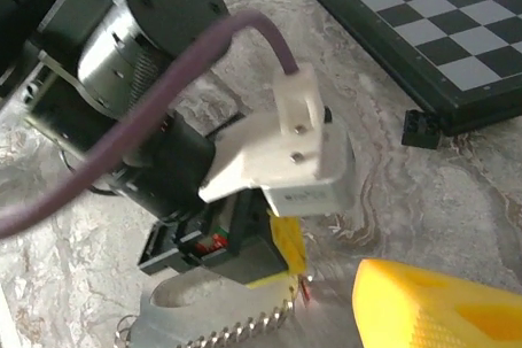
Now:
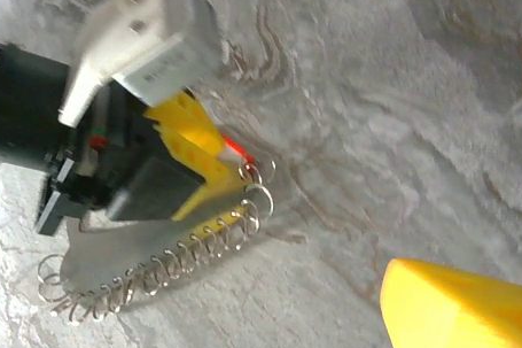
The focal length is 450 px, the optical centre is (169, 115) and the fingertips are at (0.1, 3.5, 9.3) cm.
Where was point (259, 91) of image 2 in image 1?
[350, 250]
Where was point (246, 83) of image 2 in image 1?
[340, 238]
